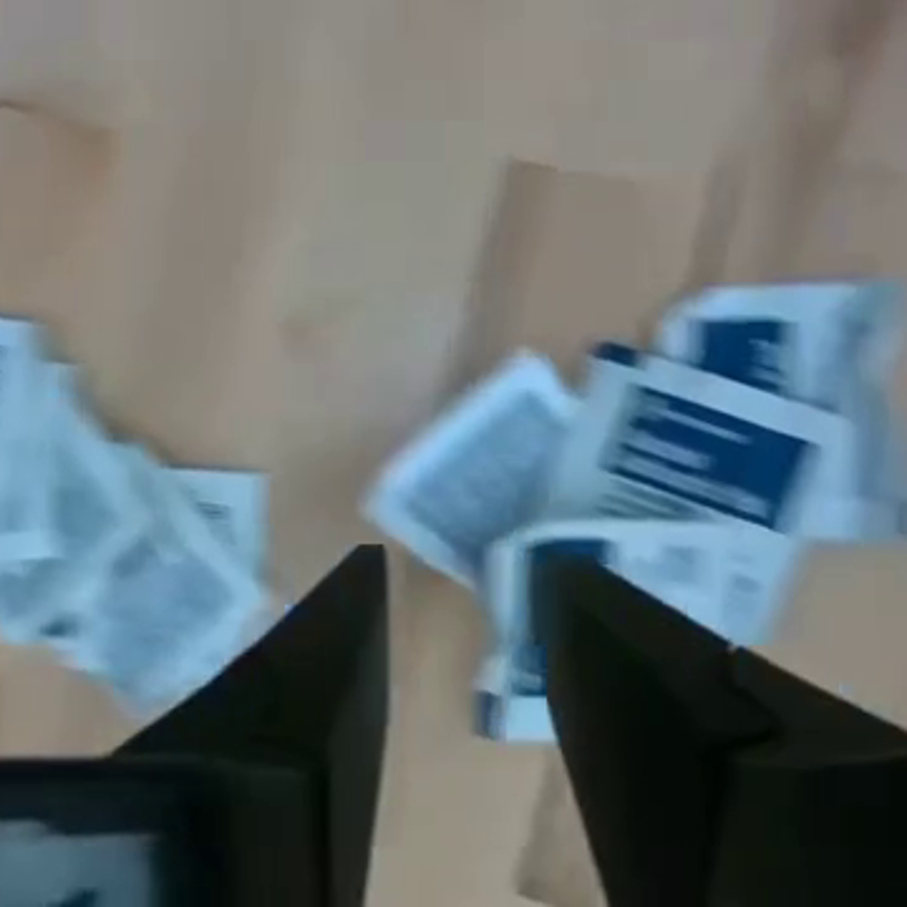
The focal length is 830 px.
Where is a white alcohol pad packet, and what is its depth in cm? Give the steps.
Location: (459, 490)
Edge pixels: (411, 547), (558, 375)
Size in pixels = √((558 − 411)² + (547 − 375)²) = 226 px
True size ≈ 4.7 cm
Distance = focal length × true size / size in pixels = 830 × 4.7 / 226 = 17.3 cm
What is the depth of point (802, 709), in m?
0.06
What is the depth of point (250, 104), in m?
0.18
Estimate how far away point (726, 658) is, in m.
0.07
